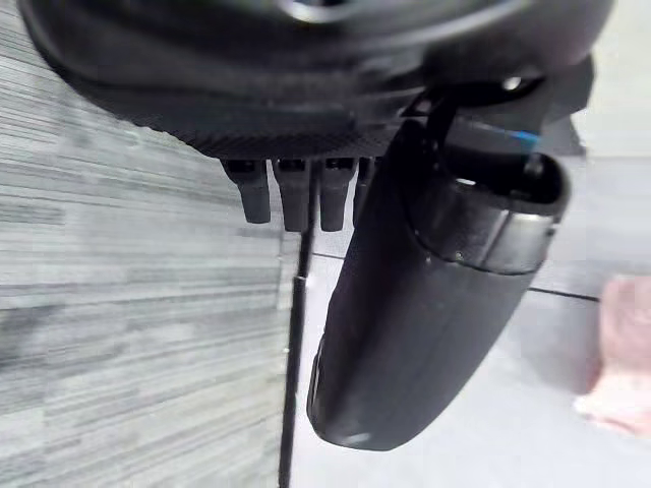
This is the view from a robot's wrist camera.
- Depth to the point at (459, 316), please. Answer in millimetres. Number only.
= 52
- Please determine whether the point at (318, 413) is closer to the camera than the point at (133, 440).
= Yes
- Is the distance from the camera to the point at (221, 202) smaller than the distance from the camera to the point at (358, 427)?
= No
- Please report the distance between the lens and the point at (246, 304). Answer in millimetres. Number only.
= 786
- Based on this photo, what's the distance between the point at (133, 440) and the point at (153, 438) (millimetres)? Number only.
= 37
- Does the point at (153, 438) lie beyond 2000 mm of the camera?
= No
